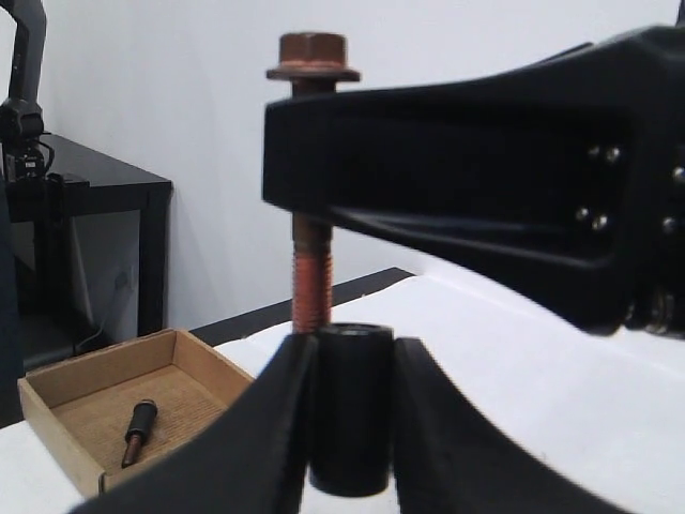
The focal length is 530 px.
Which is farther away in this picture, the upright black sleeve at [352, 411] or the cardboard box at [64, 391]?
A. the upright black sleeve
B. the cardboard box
B
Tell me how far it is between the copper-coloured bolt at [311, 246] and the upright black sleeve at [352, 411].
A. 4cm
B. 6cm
A
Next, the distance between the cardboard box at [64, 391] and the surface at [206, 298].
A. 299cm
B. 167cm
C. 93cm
C
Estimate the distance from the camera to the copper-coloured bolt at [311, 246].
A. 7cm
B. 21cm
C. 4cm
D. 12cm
D
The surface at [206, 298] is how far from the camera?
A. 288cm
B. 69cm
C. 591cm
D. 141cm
D
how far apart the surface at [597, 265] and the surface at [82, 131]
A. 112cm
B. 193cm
B
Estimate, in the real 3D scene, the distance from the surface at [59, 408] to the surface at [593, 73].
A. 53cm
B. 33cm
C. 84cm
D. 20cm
A
